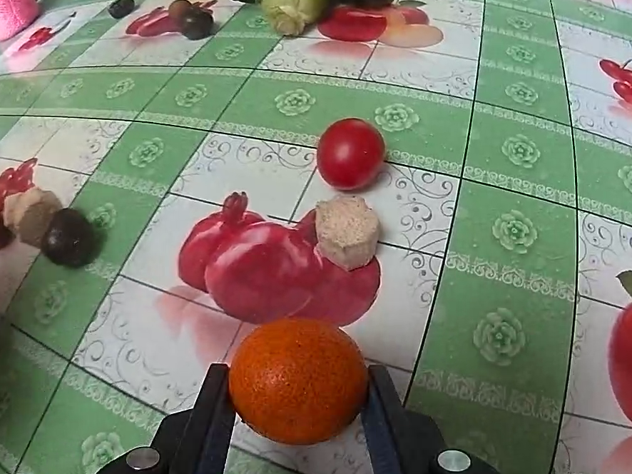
**Question:** Is the sign of range_to(the tomato seen at (349, 152)) minus range_to(the small orange seen at (297, 374)) negative or positive?
**Answer:** positive

**Question:** If paint floods the photo upward from the bottom, does the small orange seen at (297, 374) stay clear of it longer than the tomato seen at (349, 152)?
**Answer:** no

**Question:** Reading the picture as a north-up map, is the tomato seen at (349, 152) further north than the small orange seen at (297, 374)?
**Answer:** yes

